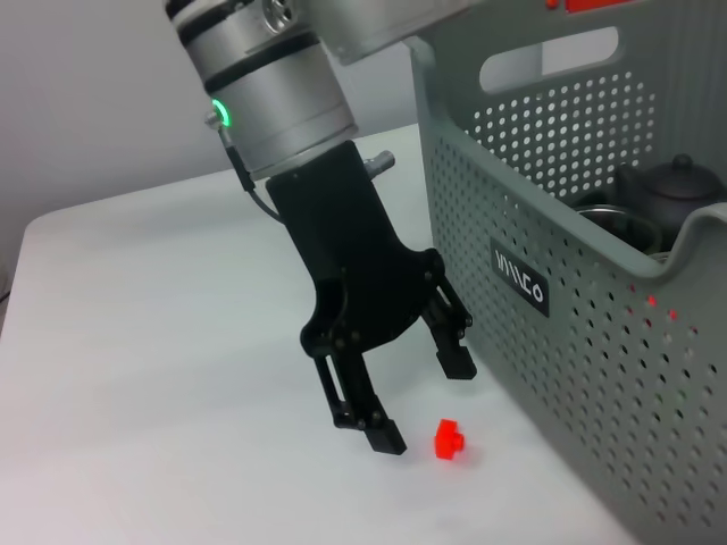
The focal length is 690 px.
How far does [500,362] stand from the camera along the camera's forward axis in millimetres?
401

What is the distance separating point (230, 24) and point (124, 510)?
270 mm

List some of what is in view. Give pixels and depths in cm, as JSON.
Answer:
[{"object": "red block", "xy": [450, 441], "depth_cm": 38.2}]

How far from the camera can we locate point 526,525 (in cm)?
34.7

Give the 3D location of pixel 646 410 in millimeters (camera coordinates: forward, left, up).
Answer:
(276, -110, -54)

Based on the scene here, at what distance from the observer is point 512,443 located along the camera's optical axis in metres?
0.39

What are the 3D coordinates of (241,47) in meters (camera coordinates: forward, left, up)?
(0.292, 0.054, 0.096)

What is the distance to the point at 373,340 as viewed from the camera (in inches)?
13.22

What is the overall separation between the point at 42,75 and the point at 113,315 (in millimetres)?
300

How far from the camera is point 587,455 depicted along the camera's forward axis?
33.9 centimetres

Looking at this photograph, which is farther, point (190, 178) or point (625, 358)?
point (190, 178)

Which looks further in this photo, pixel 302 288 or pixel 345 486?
pixel 302 288

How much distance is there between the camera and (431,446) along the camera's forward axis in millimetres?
398

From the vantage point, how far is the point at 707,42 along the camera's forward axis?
0.49 meters

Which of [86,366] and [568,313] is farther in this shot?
[86,366]

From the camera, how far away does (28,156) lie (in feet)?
2.40

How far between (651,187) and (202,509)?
379mm

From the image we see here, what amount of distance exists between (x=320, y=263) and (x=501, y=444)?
0.507 ft
